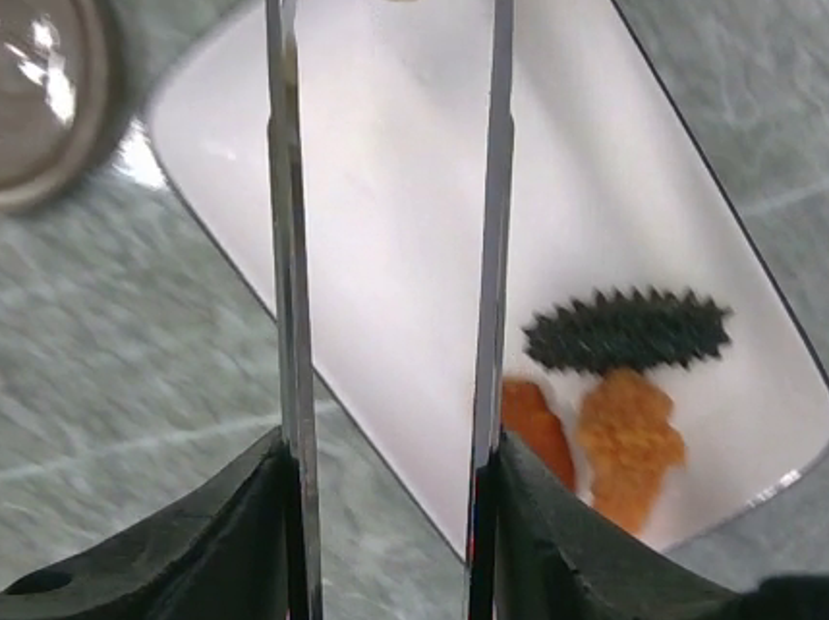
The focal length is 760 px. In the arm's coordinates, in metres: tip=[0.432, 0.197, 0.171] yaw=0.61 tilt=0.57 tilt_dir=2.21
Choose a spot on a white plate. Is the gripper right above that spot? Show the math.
White plate: at (619, 197)
Going straight down, the gripper lands at: (419, 281)
Error right in the image ~ 0.072 m
Error up in the image ~ 0.031 m
Image right, in the arm's axes = (cos(yaw), sin(yaw)) = (cos(0.61), sin(0.61)) = (0.820, 0.573)
Image up, in the arm's axes = (-sin(yaw), cos(yaw)) = (-0.573, 0.820)
Move = error right * image right + error up * image up = 0.072 * (0.820, 0.573) + 0.031 * (-0.573, 0.820) = (0.041, 0.067) m
Target = tip + move = (0.432, 0.197) + (0.041, 0.067) = (0.473, 0.264) m
Distance to move = sqrt(0.041**2 + 0.067**2) = 0.079 m
Lined up (within 0.02 m)? 0.079 >= 0.02, so no
